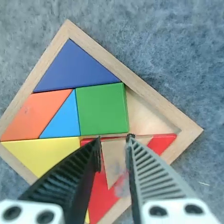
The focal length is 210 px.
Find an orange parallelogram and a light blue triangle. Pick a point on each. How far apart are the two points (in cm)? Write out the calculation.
Orange parallelogram: at (35, 114), depth ~ 16.2 cm
Light blue triangle: at (65, 122), depth ~ 15.7 cm
Offset across the image ~ 2.5 cm
Depth offset = 16.2 - 15.7 = 0.5 cm
Total distance = sqrt(offset across the image**2 + depth offset**2) = sqrt(2.5**2 + 0.5**2) = 2.5 cm
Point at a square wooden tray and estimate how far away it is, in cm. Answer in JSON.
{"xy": [149, 93], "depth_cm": 14.2}
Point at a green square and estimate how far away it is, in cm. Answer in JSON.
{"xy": [102, 108], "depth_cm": 14.8}
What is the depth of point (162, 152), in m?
0.144
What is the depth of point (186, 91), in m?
0.142
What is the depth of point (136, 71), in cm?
14.9
